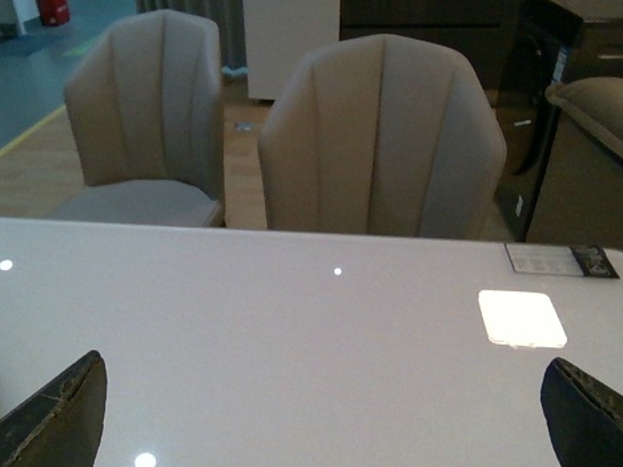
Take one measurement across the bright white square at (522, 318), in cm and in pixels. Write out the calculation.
True size ≈ 9.2 cm
Opposite edges: (484, 317), (559, 320)
Apparent size = √((559 - 484)² + (320 - 317)²) = 75 px
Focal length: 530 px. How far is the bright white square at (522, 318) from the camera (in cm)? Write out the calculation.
Distance from the camera = focal length × true size / apparent size = 530 × 9.2 / 75 = 65.0 cm
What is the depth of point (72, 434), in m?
0.085
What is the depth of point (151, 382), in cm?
56.6
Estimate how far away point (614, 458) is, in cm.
8.1
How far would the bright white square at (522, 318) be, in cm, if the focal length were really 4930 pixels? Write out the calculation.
Distance from the camera = focal length × true size / apparent size = 4930 × 9.2 / 75 = 604.7 cm
